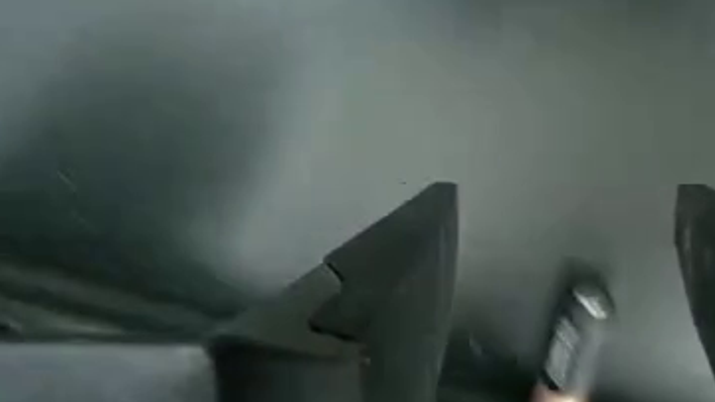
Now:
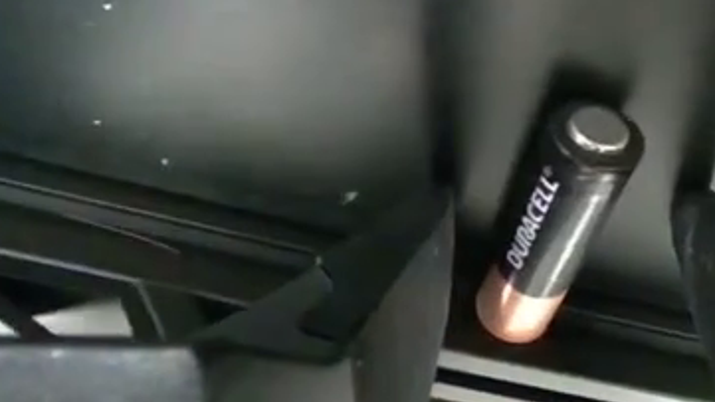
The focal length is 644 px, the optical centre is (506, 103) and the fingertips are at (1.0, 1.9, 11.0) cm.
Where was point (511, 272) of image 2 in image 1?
[552, 384]
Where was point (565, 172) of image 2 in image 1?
[579, 318]
